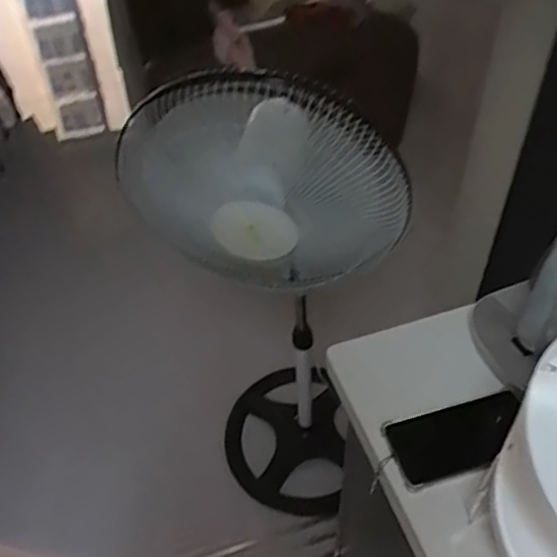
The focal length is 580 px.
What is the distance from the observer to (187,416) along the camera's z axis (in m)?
0.956

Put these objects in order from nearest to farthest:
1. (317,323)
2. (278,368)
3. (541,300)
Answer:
(541,300)
(317,323)
(278,368)

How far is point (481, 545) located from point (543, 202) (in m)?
0.479

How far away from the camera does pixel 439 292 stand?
1.401m

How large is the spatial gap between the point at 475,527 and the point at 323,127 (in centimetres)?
68.9

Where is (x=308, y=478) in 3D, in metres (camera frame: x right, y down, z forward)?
(0.075, 0.501, 1.438)

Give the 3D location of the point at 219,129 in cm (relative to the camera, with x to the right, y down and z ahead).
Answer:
(-7.4, -18.7, 72.2)

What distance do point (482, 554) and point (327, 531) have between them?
2.863 ft

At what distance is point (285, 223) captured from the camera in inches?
31.83

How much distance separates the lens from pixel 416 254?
137.0 cm

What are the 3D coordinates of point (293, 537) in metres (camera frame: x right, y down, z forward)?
(0.035, 0.620, 1.375)

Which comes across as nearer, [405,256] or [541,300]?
[541,300]

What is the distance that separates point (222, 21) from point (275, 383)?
1.274 metres

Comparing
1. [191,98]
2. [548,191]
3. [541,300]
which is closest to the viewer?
[541,300]

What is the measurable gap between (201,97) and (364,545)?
3.371 ft

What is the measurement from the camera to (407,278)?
1.401 metres

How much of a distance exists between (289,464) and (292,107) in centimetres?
93.1

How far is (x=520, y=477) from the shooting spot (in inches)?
18.55

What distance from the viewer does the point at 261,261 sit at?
85.1 centimetres

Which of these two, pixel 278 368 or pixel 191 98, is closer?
pixel 191 98

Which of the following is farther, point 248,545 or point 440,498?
point 248,545

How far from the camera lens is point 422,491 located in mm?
597

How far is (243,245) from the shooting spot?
2.691ft
